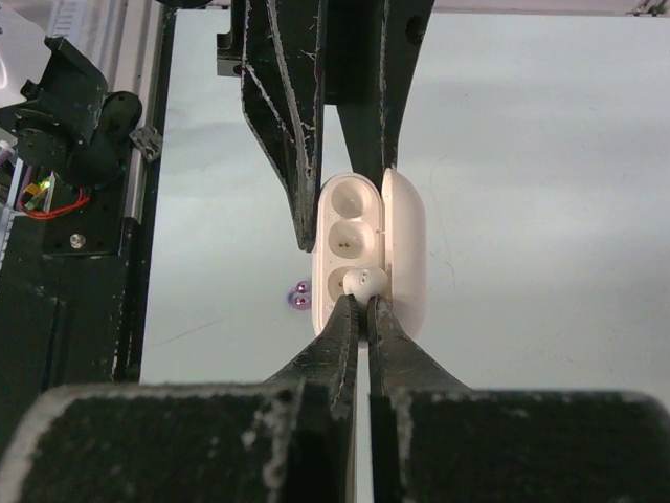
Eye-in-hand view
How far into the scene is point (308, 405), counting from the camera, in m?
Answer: Around 0.036 metres
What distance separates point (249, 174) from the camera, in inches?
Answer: Around 20.1 inches
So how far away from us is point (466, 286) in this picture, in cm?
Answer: Around 46.6 centimetres
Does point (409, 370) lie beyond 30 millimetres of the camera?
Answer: Yes
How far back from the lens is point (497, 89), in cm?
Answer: Around 56.6 centimetres
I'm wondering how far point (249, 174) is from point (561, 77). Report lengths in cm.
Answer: Around 42.9 centimetres
